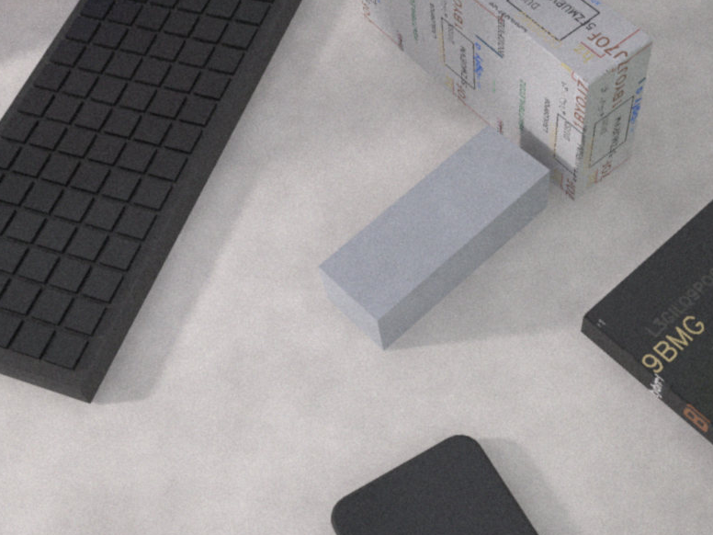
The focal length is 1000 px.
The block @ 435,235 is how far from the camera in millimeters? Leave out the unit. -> 473
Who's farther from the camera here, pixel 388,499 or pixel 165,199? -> pixel 165,199
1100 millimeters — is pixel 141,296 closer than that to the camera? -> yep
